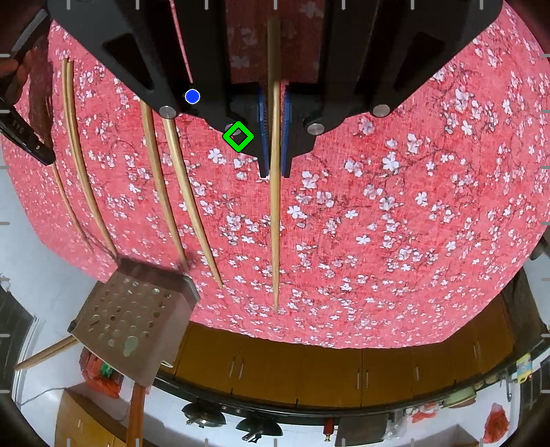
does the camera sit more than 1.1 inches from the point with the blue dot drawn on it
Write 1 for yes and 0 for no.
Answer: 1
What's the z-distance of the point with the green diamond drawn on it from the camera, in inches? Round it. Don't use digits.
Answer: three inches
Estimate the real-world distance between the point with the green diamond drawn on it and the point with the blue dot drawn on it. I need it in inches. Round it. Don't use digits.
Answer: one inch
